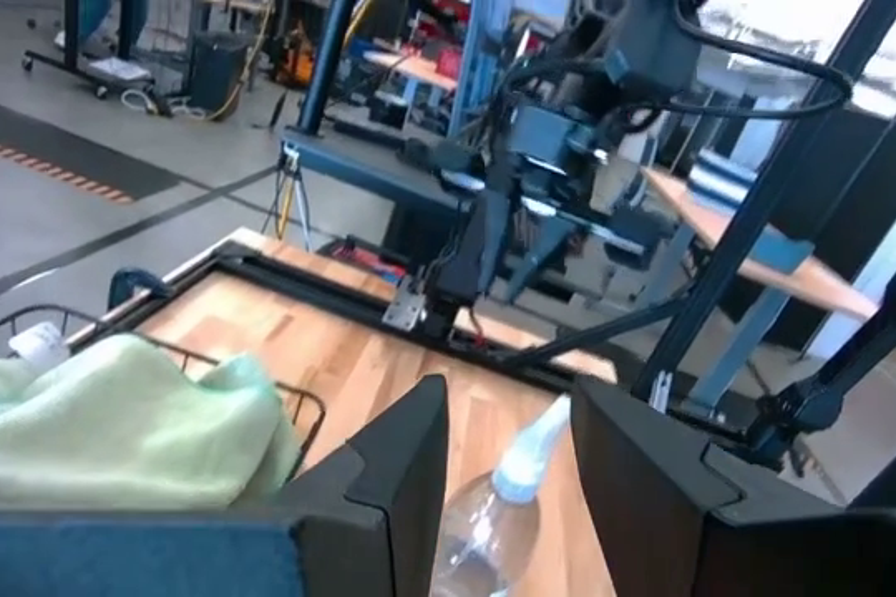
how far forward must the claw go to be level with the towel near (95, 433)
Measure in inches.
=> 8.7 in
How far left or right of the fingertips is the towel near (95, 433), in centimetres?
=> left 26.7 cm
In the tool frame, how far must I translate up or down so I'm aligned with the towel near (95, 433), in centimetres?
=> down 15.7 cm
